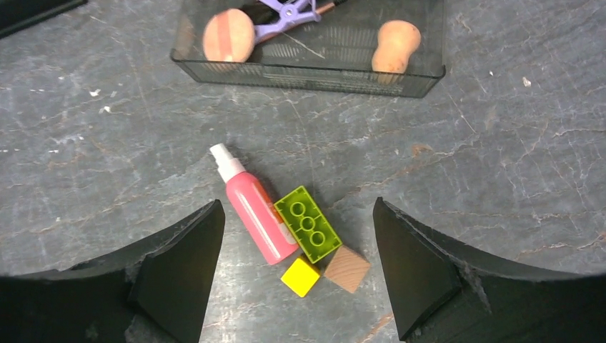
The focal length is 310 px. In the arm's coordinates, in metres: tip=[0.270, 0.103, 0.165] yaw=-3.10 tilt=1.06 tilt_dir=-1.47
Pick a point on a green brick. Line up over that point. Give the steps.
Green brick: pixel (308, 224)
Where the gripper would land: (314, 215)
Error right in the image ≈ -0.005 m
Error up in the image ≈ -0.008 m
Image right, in the arm's axes = (cos(yaw), sin(yaw)) = (cos(-3.10), sin(-3.10)) = (-0.999, -0.042)
Image up, in the arm's axes = (-sin(yaw), cos(yaw)) = (0.042, -0.999)
Move = error right × image right + error up × image up = -0.005 × (-0.999, -0.042) + (-0.008) × (0.042, -0.999) = (0.005, 0.008) m
Target = tip + move = (0.270, 0.103) + (0.005, 0.008) = (0.275, 0.111) m
Distance to move = √(0.005² + 0.008²) = 0.009 m
Lined up to begin with (within 0.02 m)? 0.009 < 0.02, so yes
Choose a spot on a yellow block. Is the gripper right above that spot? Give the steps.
Yellow block: pixel (301, 275)
Where the gripper would land: (314, 215)
Error right in the image ≈ -0.011 m
Error up in the image ≈ -0.052 m
Image right, in the arm's axes = (cos(yaw), sin(yaw)) = (cos(-3.10), sin(-3.10)) = (-0.999, -0.042)
Image up, in the arm's axes = (-sin(yaw), cos(yaw)) = (0.042, -0.999)
Move = error right × image right + error up × image up = -0.011 × (-0.999, -0.042) + (-0.052) × (0.042, -0.999) = (0.009, 0.052) m
Target = tip + move = (0.270, 0.103) + (0.009, 0.052) = (0.279, 0.155) m
Distance to move = √(0.009² + 0.052²) = 0.053 m
Lined up (within 0.02 m)? 0.053 ≥ 0.02, so no
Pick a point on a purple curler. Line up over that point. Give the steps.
Purple curler: pixel (293, 17)
Where the gripper would land: (314, 215)
Error right in the image ≈ -0.019 m
Error up in the image ≈ 0.190 m
Image right, in the arm's axes = (cos(yaw), sin(yaw)) = (cos(-3.10), sin(-3.10)) = (-0.999, -0.042)
Image up, in the arm's axes = (-sin(yaw), cos(yaw)) = (0.042, -0.999)
Move = error right × image right + error up × image up = -0.019 × (-0.999, -0.042) + 0.190 × (0.042, -0.999) = (0.027, -0.189) m
Target = tip + move = (0.270, 0.103) + (0.027, -0.189) = (0.297, -0.086) m
Distance to move = √(0.027² + (-0.189)²) = 0.191 m
Lined up to begin with (within 0.02 m)? 0.191 ≥ 0.02, so no
